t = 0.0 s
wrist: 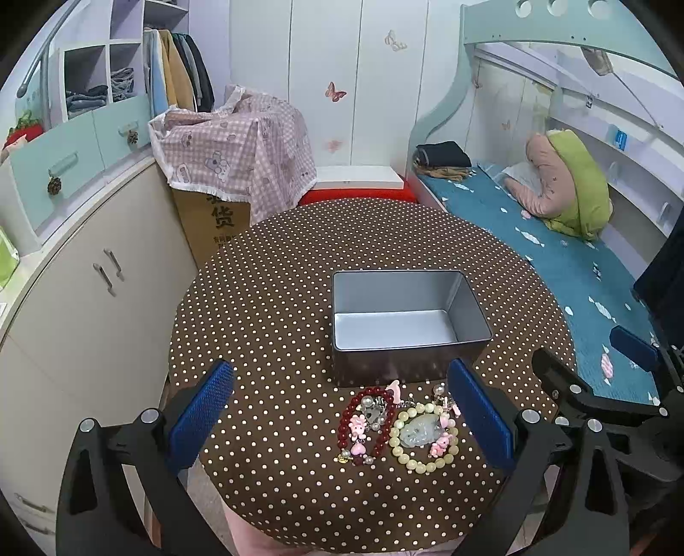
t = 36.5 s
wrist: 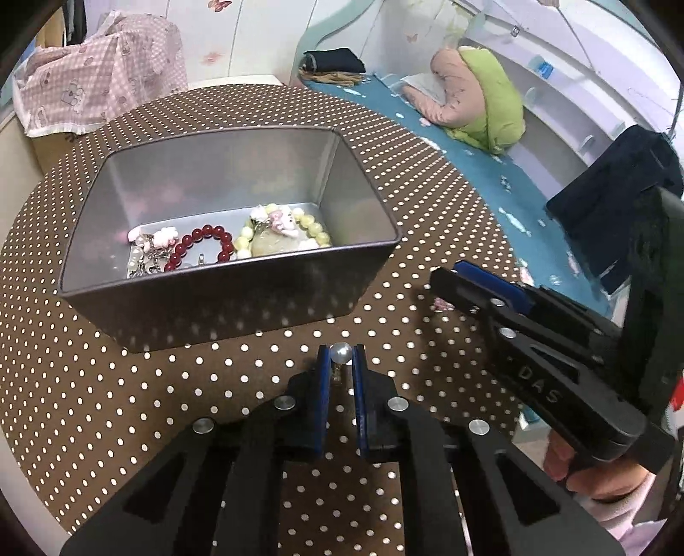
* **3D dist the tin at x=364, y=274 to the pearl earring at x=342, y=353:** 3.7 cm
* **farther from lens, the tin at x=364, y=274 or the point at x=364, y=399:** The tin at x=364, y=274
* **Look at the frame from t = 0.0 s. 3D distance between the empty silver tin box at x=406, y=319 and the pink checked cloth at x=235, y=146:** 85.4 cm
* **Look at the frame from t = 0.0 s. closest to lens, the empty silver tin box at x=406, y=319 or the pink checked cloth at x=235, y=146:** The empty silver tin box
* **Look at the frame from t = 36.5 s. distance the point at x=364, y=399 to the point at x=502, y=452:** 4.9 cm
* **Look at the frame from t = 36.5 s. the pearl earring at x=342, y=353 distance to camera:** 11.8 cm
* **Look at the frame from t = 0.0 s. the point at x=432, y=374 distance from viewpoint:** 24.4 cm
